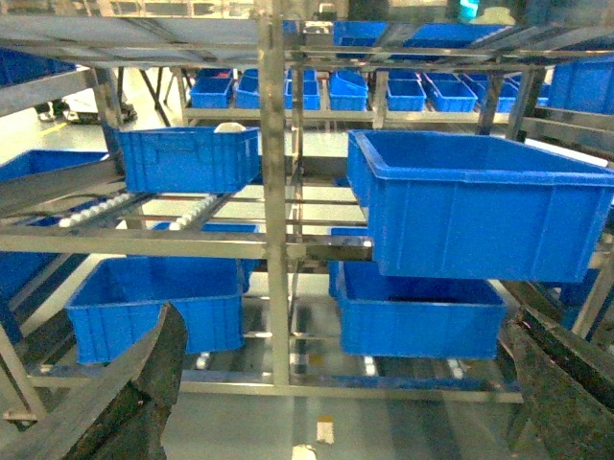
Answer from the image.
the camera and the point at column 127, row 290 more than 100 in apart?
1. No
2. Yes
1.
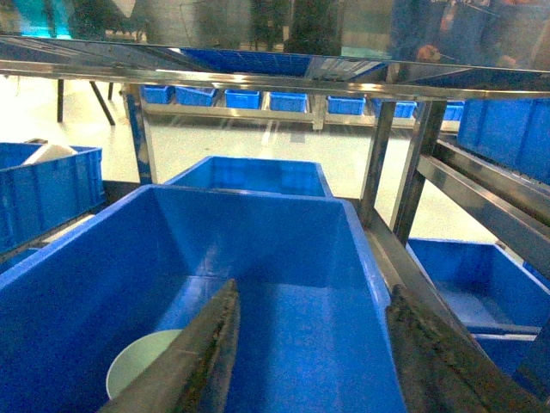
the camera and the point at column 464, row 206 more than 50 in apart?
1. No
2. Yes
1.
